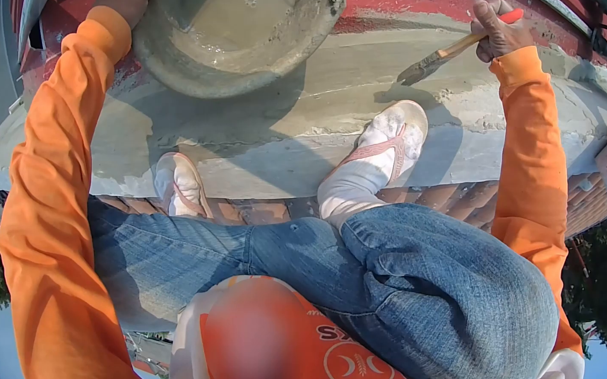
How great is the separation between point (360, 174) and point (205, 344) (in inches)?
12.22

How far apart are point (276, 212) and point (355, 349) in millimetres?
664

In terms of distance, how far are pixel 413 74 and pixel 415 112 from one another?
0.215 feet

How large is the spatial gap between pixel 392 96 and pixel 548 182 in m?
0.299

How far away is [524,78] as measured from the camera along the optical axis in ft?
0.622

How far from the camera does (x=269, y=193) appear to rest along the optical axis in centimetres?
52.2

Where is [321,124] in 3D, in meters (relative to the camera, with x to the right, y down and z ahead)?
(0.028, -0.102, 0.404)

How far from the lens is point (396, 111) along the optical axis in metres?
0.347

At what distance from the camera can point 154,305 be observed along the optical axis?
0.809ft

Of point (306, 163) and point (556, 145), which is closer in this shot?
point (556, 145)

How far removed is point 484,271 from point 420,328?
59 millimetres

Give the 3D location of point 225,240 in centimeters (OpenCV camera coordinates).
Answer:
(-10.6, 6.8, 33.7)

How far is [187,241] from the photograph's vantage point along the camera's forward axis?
294mm

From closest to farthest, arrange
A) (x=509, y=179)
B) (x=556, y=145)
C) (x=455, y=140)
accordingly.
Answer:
(x=556, y=145)
(x=509, y=179)
(x=455, y=140)

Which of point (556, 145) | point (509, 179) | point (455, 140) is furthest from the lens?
point (455, 140)

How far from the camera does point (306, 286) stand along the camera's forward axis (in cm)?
23.9

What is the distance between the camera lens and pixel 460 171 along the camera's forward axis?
1.524ft

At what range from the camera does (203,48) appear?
33.1cm

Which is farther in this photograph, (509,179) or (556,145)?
(509,179)

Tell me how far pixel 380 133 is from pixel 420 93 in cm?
14.6

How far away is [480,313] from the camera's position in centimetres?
10.5

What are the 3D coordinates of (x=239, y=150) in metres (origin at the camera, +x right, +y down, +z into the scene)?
(-0.107, -0.063, 0.426)
